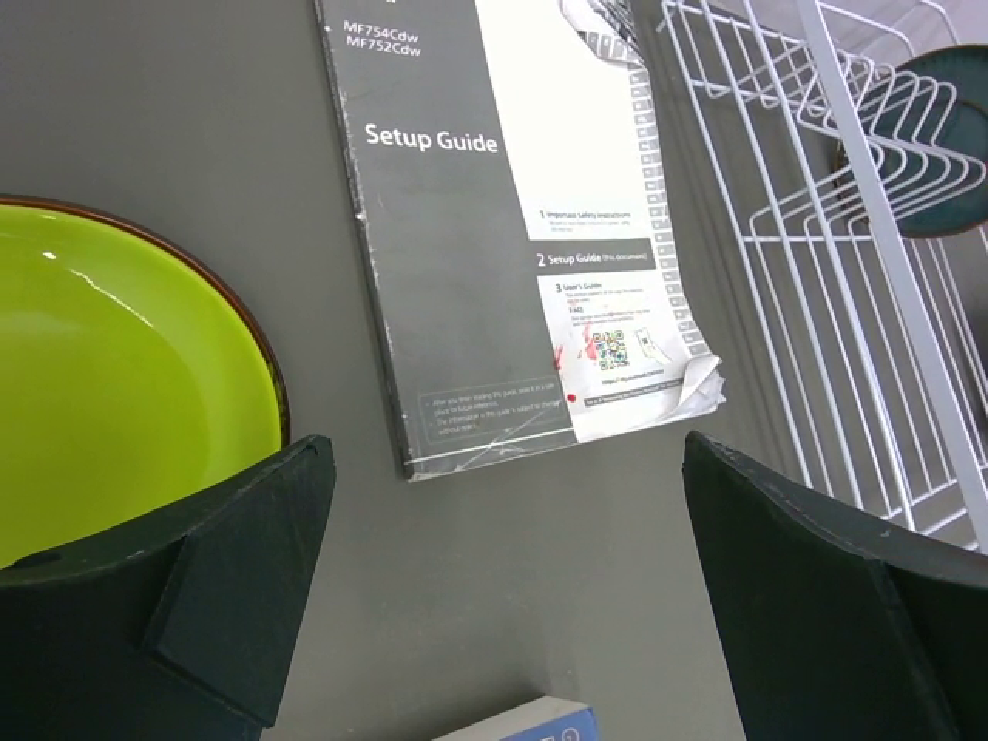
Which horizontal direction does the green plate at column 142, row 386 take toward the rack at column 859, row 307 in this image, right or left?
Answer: Right
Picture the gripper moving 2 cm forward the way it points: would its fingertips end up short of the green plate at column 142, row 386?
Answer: Yes
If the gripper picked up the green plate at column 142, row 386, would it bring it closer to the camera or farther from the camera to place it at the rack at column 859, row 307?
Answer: Farther
